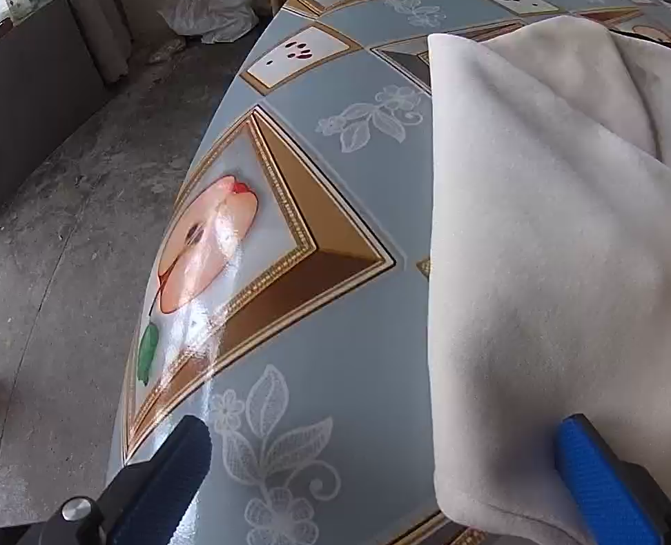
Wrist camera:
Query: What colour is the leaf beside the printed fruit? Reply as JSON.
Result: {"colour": "green"}
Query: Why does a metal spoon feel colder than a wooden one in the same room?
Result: Metal conducts heat away from your hand faster than wood does.
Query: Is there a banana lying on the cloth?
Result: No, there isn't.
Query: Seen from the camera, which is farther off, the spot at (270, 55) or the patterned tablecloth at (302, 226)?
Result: The spot at (270, 55)
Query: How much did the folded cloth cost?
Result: Can't tell from the photo.
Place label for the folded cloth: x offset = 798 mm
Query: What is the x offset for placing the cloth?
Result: The x offset for placing the cloth is 798 mm.
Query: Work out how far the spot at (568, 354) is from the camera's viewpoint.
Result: Around 0.105 meters
